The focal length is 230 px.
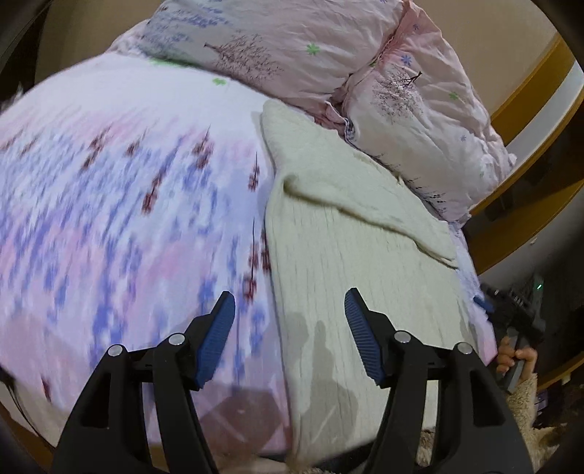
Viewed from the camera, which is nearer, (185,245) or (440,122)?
(185,245)

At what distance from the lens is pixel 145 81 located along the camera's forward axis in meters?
0.19

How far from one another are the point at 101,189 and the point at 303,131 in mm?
276

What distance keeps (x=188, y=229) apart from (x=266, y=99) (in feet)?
0.98

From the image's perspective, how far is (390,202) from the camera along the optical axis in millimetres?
346

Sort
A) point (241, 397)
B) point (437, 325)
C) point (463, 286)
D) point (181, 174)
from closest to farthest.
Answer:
point (241, 397) < point (181, 174) < point (437, 325) < point (463, 286)

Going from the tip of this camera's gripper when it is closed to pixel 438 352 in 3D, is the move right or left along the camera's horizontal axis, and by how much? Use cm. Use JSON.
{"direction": "right", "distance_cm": 5.8}

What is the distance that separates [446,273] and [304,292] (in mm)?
353

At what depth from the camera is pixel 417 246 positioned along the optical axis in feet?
1.05

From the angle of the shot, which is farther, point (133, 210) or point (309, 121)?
point (309, 121)

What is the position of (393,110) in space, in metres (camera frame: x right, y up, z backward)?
(0.199, 0.248, -0.354)

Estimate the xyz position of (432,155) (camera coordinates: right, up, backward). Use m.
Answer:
(0.310, 0.180, -0.400)

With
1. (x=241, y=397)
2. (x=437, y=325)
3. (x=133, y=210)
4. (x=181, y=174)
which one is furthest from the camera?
(x=437, y=325)

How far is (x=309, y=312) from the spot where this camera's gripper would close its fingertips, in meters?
0.02

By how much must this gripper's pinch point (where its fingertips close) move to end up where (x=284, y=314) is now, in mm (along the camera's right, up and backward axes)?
(-4, -13, -2)

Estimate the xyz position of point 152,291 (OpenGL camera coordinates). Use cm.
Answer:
(-7.5, -2.9, -10.2)

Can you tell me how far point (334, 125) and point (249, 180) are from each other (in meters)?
0.31

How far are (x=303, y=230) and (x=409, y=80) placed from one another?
15.85 inches

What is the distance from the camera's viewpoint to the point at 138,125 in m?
0.15

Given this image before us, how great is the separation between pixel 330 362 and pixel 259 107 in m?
0.33

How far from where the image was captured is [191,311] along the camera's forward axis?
0.357 feet

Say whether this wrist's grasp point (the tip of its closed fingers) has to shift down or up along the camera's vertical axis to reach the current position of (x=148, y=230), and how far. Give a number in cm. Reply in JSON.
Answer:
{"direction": "up", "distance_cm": 3.9}

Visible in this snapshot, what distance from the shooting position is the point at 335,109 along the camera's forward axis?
404mm

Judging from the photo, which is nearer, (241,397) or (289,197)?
(241,397)

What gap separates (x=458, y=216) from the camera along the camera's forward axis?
1.872ft

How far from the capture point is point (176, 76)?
0.23 metres

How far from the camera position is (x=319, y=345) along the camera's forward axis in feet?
0.43
